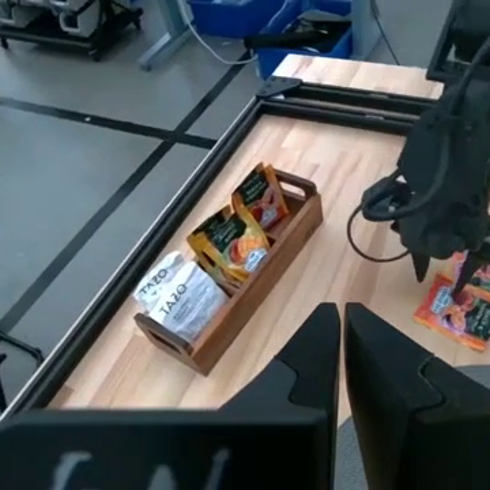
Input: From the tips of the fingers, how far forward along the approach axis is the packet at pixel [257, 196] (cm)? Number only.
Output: 41.3
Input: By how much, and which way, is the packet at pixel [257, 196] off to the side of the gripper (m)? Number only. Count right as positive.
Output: -0.063
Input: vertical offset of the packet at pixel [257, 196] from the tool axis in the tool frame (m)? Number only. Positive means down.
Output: 0.064
